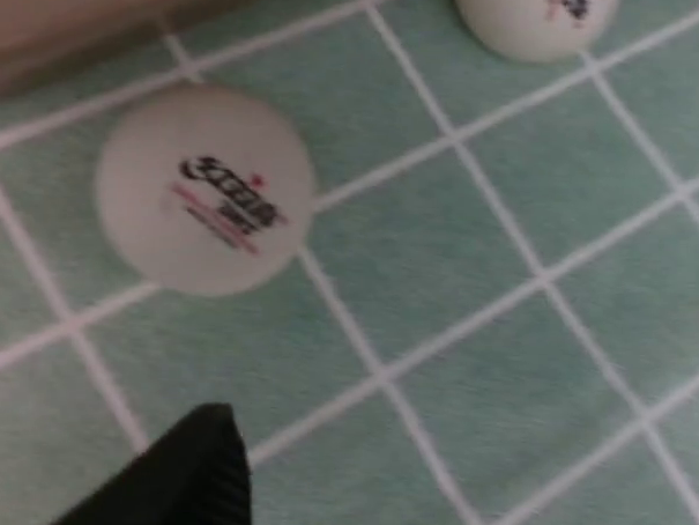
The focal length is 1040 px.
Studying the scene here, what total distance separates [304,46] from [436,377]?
83 millimetres

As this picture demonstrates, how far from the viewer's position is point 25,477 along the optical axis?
200 mm

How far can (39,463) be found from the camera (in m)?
0.201

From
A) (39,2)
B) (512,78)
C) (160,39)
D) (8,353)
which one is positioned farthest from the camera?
(512,78)

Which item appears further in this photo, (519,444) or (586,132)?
(586,132)

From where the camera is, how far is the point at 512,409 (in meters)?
0.228

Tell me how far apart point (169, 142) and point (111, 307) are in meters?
0.038

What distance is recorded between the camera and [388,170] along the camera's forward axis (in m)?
0.240

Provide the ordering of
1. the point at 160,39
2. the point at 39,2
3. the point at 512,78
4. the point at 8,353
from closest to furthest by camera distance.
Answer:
1. the point at 39,2
2. the point at 8,353
3. the point at 160,39
4. the point at 512,78

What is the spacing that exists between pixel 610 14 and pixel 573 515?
114 mm

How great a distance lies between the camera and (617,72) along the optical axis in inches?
10.56

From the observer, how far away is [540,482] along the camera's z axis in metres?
0.224

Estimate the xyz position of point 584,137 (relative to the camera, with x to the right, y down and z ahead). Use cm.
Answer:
(5.9, -3.2, 25.8)

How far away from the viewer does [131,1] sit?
138 mm

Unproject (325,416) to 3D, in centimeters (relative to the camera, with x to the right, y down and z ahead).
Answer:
(-0.5, 3.2, 21.7)

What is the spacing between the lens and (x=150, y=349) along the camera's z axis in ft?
0.699

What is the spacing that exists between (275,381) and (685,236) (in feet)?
0.365

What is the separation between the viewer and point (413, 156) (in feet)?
0.798

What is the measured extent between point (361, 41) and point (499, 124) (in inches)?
1.54

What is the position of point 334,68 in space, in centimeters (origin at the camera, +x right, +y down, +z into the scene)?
(-0.4, -4.5, 24.5)

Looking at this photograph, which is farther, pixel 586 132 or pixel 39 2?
pixel 586 132

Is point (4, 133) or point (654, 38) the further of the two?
point (654, 38)

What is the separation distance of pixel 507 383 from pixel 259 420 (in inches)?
2.18
